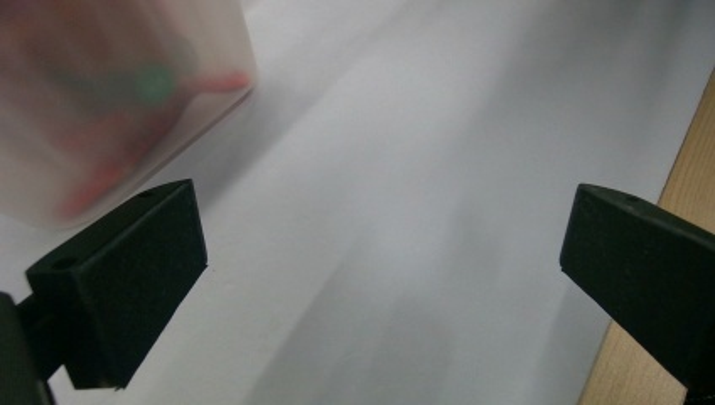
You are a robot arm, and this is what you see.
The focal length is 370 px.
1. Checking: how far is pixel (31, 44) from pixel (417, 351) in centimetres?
16.0 cm.
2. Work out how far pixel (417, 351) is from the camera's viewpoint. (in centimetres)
12.7 cm.
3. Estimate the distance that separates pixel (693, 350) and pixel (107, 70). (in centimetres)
18.4 cm.
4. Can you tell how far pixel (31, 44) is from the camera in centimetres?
11.5 cm.
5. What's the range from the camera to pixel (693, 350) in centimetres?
6.1 cm.
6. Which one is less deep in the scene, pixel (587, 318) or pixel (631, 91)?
Pixel (587, 318).
